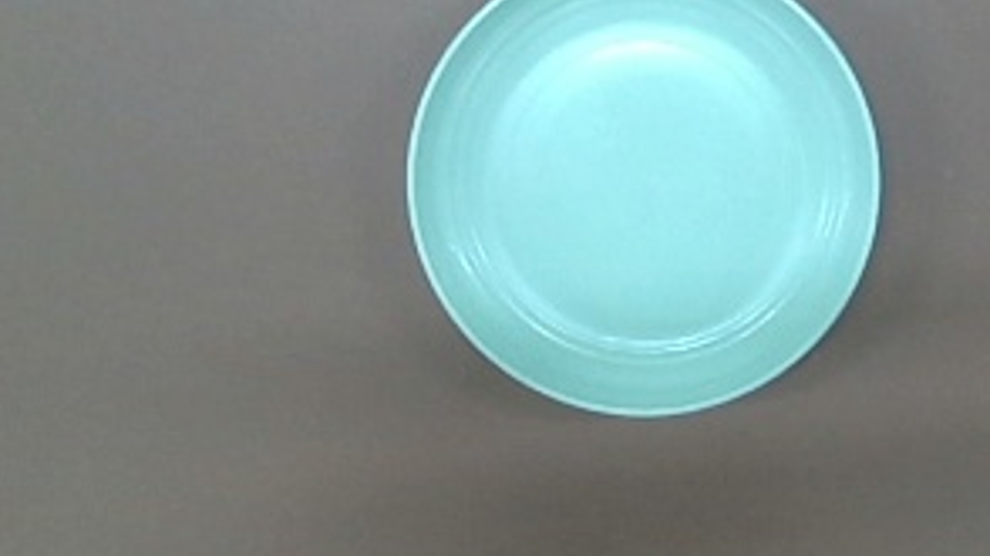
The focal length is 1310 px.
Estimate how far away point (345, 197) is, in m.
0.575
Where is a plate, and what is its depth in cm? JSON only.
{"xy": [641, 156], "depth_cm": 56.4}
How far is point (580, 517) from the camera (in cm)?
59.4
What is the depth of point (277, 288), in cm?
58.1
